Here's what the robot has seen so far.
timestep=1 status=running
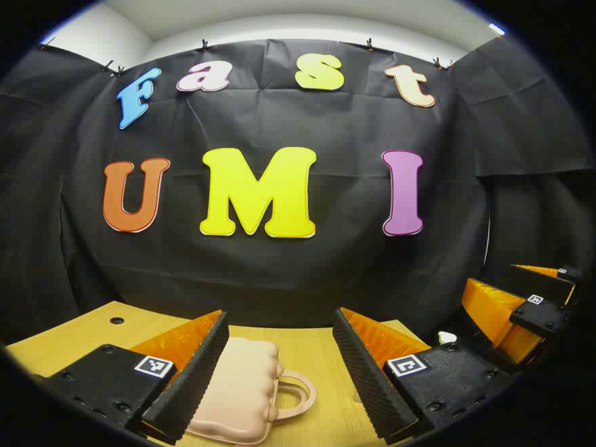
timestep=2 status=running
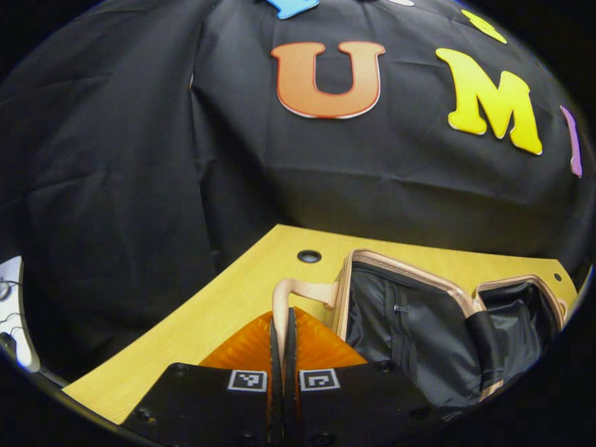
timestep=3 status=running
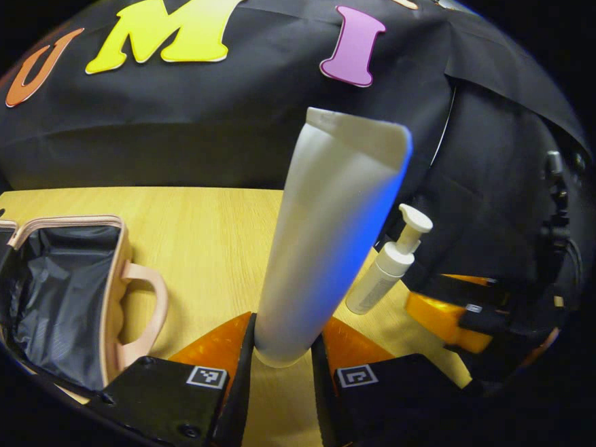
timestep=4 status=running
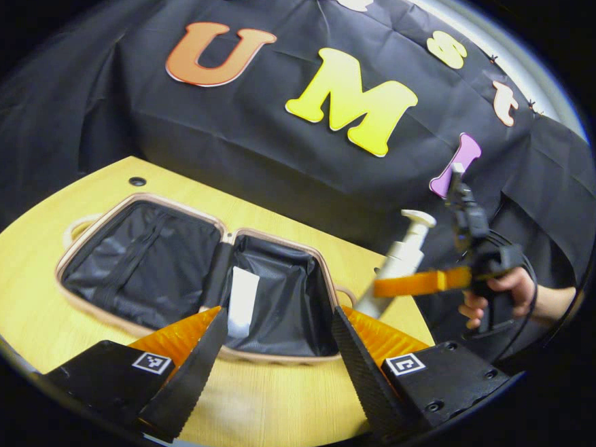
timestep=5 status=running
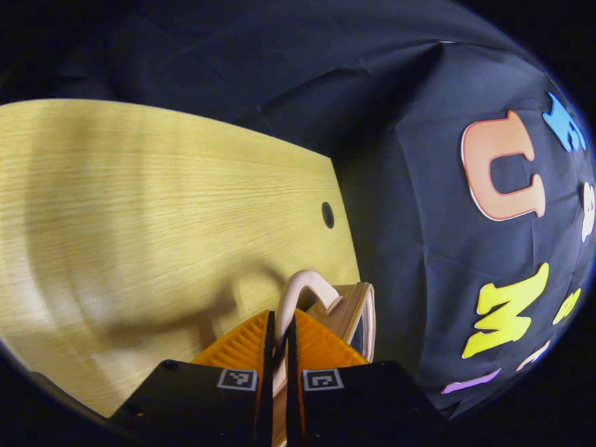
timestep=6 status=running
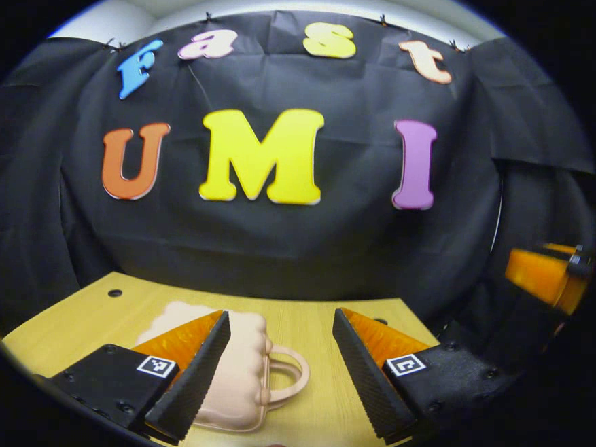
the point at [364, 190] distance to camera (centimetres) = 49.9
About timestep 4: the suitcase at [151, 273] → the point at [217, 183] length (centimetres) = 42.1
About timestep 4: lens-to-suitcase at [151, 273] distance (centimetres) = 24.4
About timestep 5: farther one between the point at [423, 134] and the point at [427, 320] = point at [427, 320]
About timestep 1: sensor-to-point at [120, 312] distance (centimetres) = 48.2
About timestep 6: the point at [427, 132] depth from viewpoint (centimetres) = 47.4
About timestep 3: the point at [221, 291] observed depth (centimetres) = 27.3
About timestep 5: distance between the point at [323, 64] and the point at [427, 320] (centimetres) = 67.5
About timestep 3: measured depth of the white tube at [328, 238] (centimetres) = 6.6
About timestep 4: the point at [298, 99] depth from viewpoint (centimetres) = 48.5
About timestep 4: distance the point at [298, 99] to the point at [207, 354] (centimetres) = 60.5
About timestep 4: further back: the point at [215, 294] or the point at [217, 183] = point at [217, 183]
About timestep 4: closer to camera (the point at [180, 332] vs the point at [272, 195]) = point at [180, 332]
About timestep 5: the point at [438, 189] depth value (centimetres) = 36.8
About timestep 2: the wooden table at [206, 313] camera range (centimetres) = 25.5
